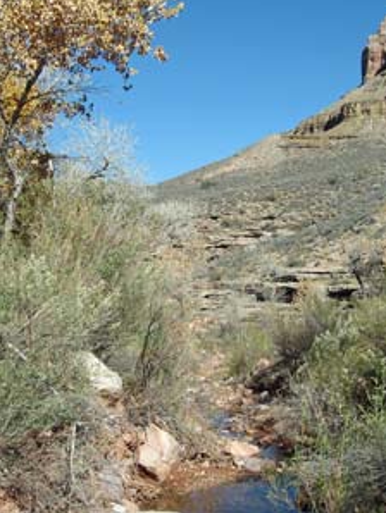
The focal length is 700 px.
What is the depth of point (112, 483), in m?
6.32
